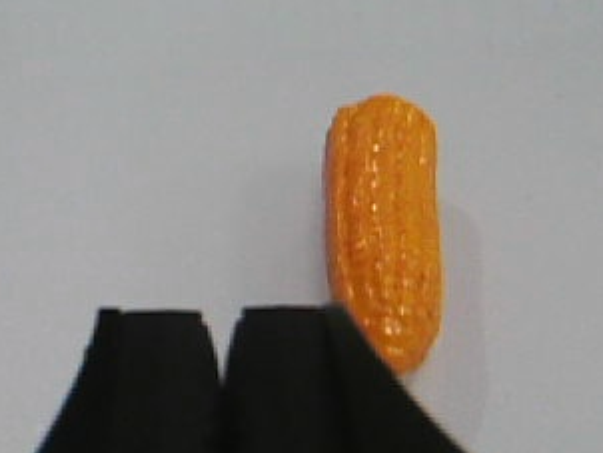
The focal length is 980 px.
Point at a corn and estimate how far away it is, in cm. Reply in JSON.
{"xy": [380, 150], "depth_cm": 37.8}
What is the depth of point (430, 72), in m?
0.509
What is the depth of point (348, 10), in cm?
58.6
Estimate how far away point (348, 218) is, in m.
0.351
